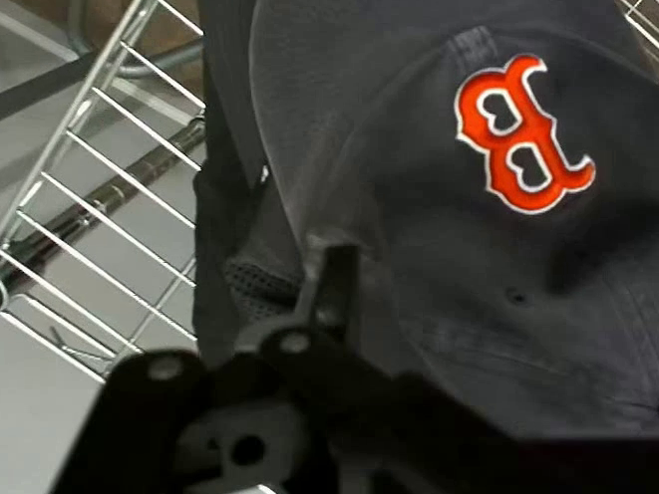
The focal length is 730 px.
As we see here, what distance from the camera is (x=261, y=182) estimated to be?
30.2 centimetres

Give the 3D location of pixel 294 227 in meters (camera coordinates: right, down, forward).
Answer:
(-0.013, -0.008, 0.284)

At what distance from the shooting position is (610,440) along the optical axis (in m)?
0.094

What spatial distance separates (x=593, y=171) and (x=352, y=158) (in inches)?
3.29

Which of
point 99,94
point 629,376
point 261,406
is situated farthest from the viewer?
point 99,94

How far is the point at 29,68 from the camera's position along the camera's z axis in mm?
1294

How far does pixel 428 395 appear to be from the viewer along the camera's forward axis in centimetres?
9.5

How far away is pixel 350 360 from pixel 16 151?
3.572 ft

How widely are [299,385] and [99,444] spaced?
2.7 cm

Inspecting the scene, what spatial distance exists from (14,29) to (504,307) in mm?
1355

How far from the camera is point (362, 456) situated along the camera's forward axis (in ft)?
0.309

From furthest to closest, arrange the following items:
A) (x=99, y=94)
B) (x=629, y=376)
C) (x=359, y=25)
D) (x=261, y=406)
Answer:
(x=99, y=94) > (x=359, y=25) > (x=629, y=376) > (x=261, y=406)

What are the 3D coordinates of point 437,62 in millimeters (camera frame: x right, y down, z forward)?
(37, -64, 248)

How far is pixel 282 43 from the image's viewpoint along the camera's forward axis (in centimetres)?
27.6

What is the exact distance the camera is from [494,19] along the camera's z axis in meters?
0.251

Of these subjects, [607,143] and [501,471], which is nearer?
[501,471]

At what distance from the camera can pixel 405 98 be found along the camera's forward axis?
251 mm

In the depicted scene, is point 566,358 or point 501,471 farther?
point 566,358

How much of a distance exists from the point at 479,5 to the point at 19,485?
0.656 meters

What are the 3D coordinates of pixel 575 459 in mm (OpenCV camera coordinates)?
(30, 26, 88)

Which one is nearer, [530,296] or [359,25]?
[530,296]

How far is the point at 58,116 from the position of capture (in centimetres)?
120.1
